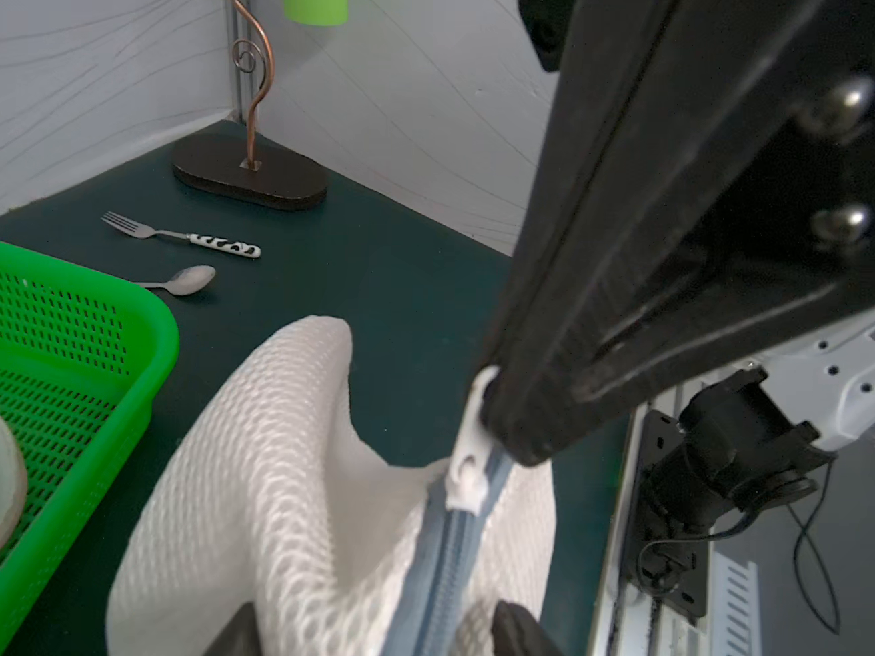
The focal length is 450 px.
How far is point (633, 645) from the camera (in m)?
0.351
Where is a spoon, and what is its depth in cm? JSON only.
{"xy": [188, 280], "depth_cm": 48.0}
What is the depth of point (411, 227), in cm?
64.5
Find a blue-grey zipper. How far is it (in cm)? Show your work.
Position in the image: (436, 578)
Endpoints: (407, 574), (464, 594)
Span in pixels = sqrt((464 - 407)^2 + (594 - 574)^2) = 60 px
Actual span: about 1.1 cm
Depth = focal length * actual span / span in pixels = 450 * 1.1 / 60 = 8.3 cm
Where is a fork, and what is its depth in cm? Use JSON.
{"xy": [179, 235], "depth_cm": 53.4}
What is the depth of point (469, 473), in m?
0.074
